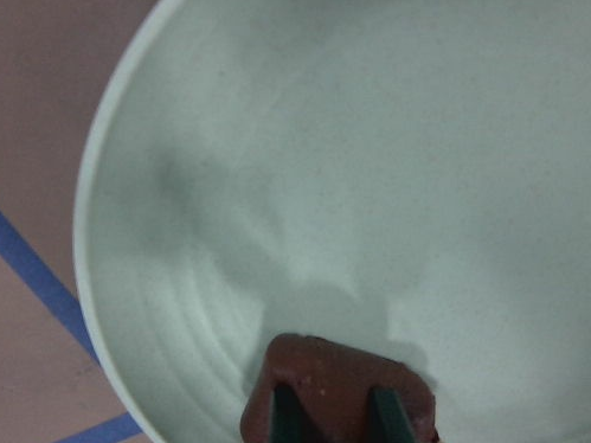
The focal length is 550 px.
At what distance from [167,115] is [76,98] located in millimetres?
31

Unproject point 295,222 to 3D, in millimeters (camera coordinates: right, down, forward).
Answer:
(0, 0, 145)

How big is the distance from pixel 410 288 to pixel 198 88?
0.079m

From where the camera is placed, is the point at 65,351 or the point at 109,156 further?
the point at 65,351

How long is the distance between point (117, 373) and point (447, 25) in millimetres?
117

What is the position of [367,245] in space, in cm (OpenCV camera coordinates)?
(1.9, 0.7, 14.8)

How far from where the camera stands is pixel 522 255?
148 millimetres

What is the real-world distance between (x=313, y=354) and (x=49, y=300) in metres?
0.082

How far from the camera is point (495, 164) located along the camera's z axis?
0.446 feet

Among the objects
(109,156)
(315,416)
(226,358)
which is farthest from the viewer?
(226,358)

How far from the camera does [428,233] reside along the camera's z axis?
0.479ft

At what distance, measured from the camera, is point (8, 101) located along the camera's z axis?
137 millimetres

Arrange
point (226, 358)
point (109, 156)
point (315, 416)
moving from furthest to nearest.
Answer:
point (226, 358) > point (315, 416) > point (109, 156)

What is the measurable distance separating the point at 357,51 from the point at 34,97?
0.080 metres

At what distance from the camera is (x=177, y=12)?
103 mm

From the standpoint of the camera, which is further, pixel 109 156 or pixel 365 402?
pixel 365 402

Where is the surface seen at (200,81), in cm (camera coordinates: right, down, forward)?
(-2.1, -3.1, 12.0)

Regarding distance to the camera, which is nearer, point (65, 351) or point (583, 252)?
point (583, 252)

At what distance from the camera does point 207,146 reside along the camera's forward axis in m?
0.132

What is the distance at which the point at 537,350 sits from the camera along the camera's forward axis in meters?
0.162

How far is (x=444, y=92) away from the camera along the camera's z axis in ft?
0.421

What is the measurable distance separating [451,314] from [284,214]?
0.187 ft

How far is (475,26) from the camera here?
121 mm
